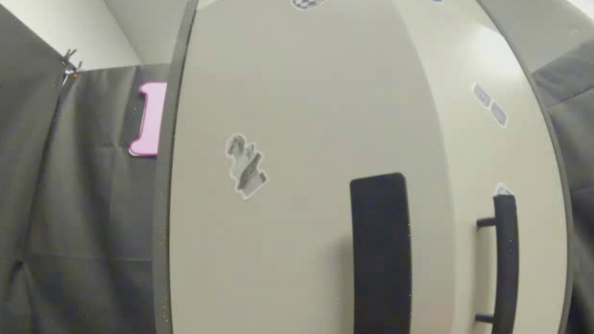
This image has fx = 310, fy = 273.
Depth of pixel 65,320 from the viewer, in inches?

Depth: 26.6 in.

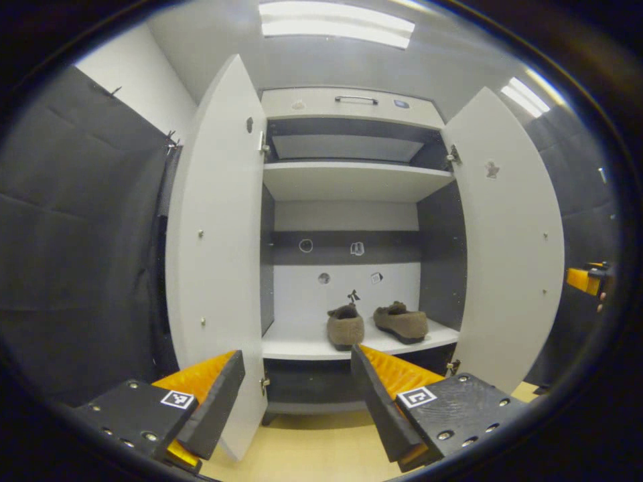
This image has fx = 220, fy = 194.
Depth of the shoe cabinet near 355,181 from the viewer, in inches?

Depth: 21.8 in.

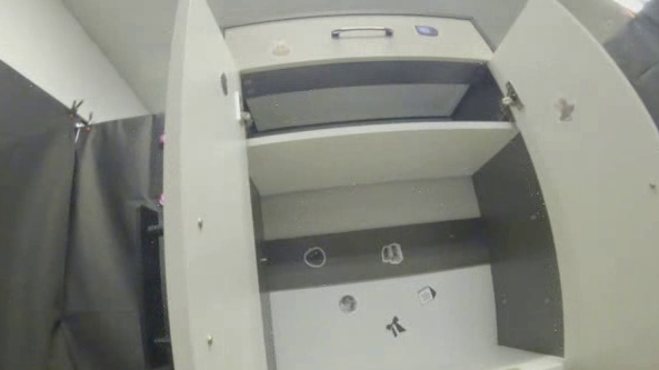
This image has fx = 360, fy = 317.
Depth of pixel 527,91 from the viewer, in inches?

Depth: 21.2 in.

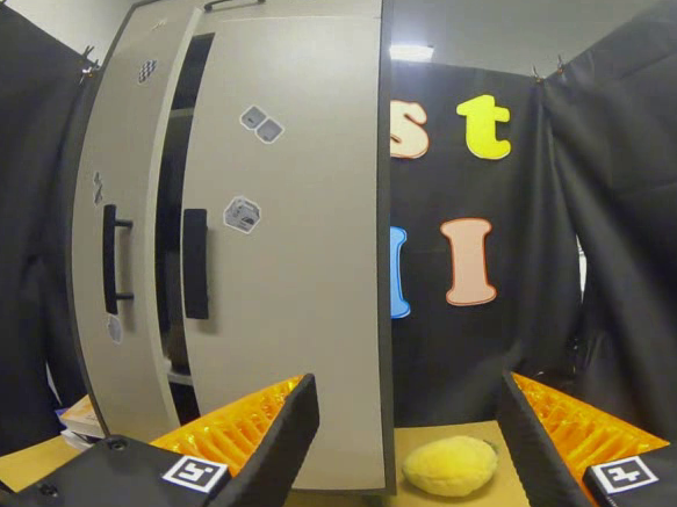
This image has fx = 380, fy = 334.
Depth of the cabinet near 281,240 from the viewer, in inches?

Depth: 18.1 in.

